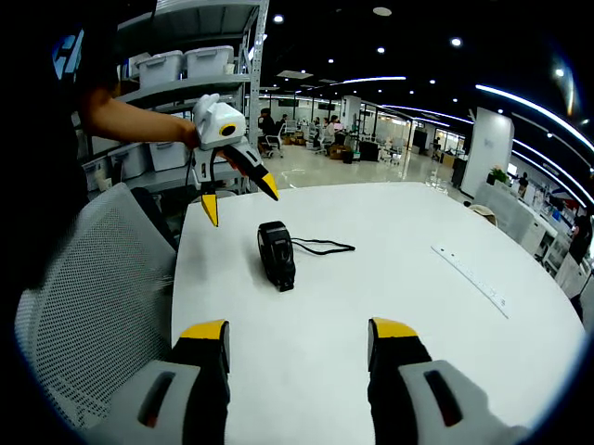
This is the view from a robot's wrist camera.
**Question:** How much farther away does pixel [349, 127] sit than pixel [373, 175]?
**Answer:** ~1.668 meters.

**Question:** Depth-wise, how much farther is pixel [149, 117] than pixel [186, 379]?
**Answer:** ~0.195 meters.

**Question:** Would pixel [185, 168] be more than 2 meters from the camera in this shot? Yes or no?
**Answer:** No.

